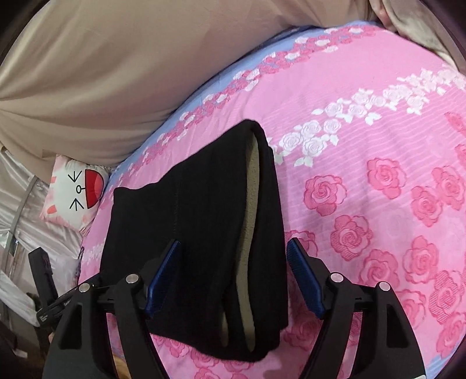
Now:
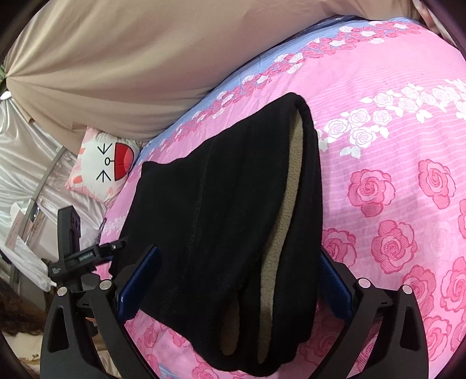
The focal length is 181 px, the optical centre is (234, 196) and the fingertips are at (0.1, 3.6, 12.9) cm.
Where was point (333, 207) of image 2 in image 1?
[291, 212]
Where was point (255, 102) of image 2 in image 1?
[216, 121]
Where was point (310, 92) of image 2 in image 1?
[267, 109]
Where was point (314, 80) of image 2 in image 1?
[270, 96]
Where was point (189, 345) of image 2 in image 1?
[186, 353]
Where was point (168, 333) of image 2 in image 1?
[165, 347]
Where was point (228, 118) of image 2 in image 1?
[192, 139]
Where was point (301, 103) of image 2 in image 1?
[256, 127]
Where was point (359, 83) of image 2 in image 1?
[311, 95]
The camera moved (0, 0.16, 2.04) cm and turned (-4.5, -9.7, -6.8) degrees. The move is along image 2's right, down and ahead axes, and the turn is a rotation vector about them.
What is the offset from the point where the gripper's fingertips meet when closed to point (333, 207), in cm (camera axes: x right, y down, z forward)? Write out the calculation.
Same point in image 1: (291, 212)
Lens distortion: too large to triangulate
Depth ≈ 11.3 cm
Right of the camera ≈ 6.9 cm
Down from the camera ≈ 0.8 cm
From the fingertips = (right, down, depth) − fingertips = (6.9, 0.8, 11.3) − (0.1, 3.6, 12.9) = (6.8, -2.8, -1.6) cm
Would closing now pinch that exact spot? no
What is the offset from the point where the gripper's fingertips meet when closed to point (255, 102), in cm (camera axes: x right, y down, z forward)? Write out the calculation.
Same point in image 1: (216, 121)
Lens distortion: too large to triangulate
Depth ≈ 27.6 cm
Right of the camera ≈ 3.7 cm
Down from the camera ≈ -16.0 cm
From the fingertips = (right, down, depth) − fingertips = (3.7, -16.0, 27.6) − (0.1, 3.6, 12.9) = (3.6, -19.6, 14.7) cm
Would closing now pinch that exact spot? no
